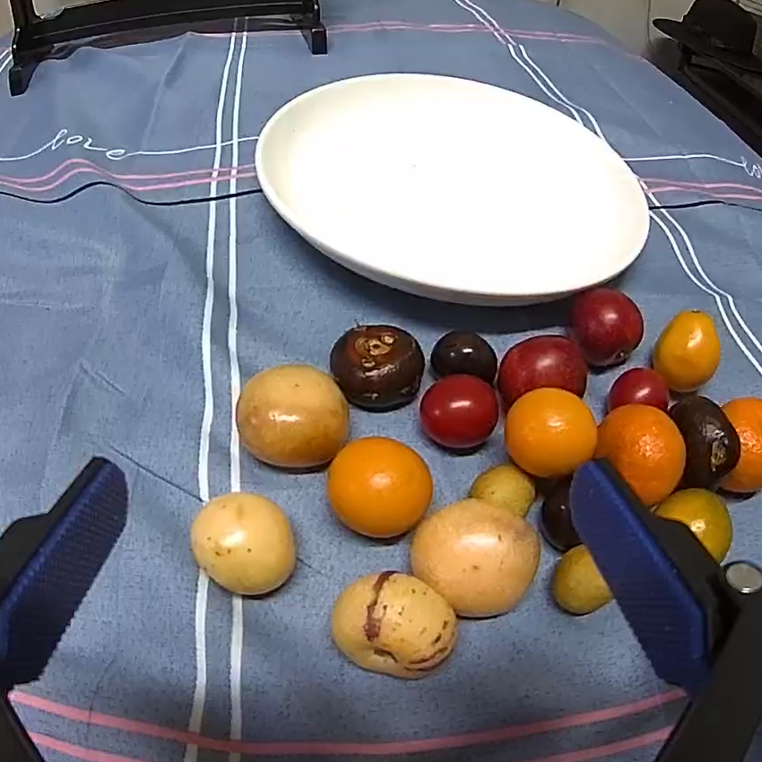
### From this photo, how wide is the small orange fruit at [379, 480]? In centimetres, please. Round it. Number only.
4

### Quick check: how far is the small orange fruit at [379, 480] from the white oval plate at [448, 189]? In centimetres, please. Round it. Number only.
23

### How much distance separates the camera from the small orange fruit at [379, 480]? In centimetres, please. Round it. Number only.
19

